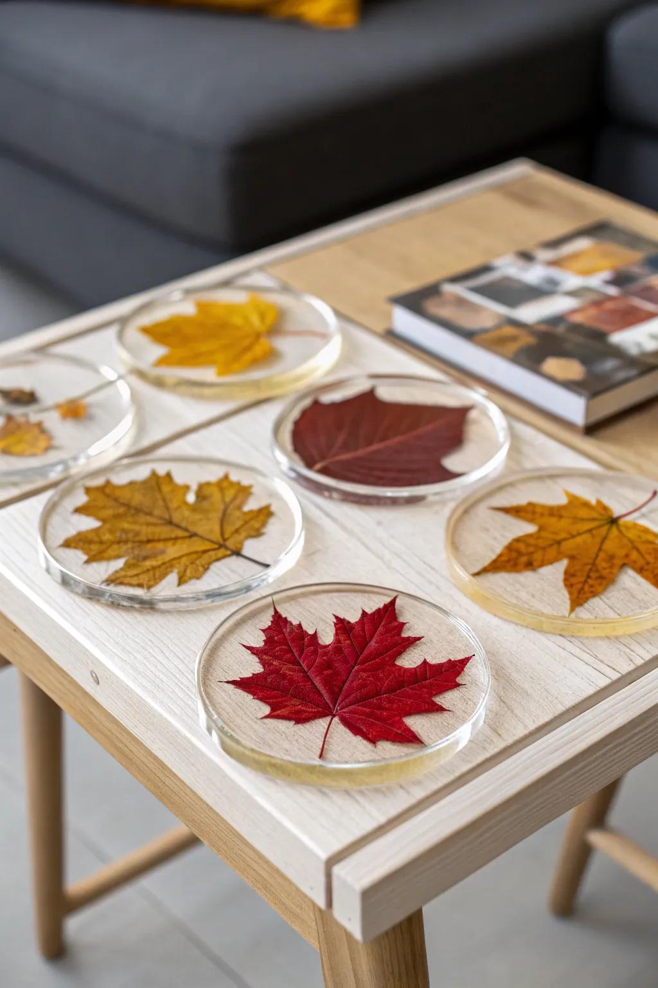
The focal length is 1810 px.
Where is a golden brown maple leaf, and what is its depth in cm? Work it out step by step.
Location: (167, 527)
Opposite edges: (62, 543), (269, 516)
Span in the image = √((269 - 62)² + (543 - 516)²) = 209 px
Physical span ≈ 8.4 cm
Depth = focal length · physical span / span in the image = 1810 · 8.4 / 209 = 72.7 cm
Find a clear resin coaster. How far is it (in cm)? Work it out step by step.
Location: (342, 684)
Opposite edges: (196, 684), (488, 684)
Span in the image = 488 - 196 = 292 px
Physical span ≈ 10.6 cm
Depth = focal length · physical span / span in the image = 1810 · 10.6 / 292 = 65.7 cm
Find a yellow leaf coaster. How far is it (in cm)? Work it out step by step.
Location: (169, 532)
Opposite edges: (42, 538), (300, 525)
Span in the image = √((300 - 42)² + (538 - 525)²) = 258 px
Physical span ≈ 10.4 cm
Depth = focal length · physical span / span in the image = 1810 · 10.4 / 258 = 73.0 cm
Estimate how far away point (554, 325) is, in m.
0.858
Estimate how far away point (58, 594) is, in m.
0.703
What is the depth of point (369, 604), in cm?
68.9
